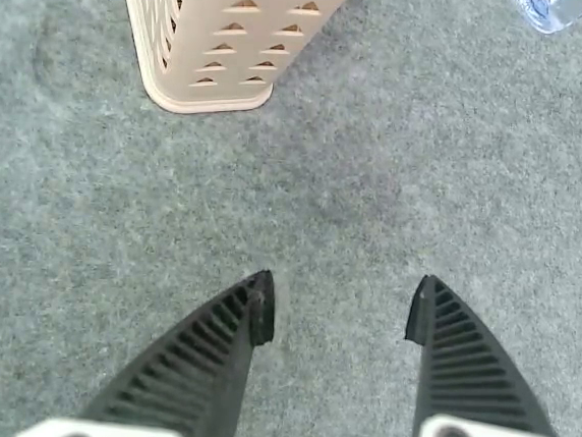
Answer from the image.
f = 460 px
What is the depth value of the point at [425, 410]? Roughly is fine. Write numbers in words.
Eight centimetres
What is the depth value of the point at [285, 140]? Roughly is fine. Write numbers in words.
Twenty-seven centimetres
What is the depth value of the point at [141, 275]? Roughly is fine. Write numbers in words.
Twenty-two centimetres
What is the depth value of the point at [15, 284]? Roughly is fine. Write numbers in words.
Twenty centimetres
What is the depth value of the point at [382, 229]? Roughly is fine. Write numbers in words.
Twenty-eight centimetres
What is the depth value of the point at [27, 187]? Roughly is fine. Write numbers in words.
Twenty-one centimetres
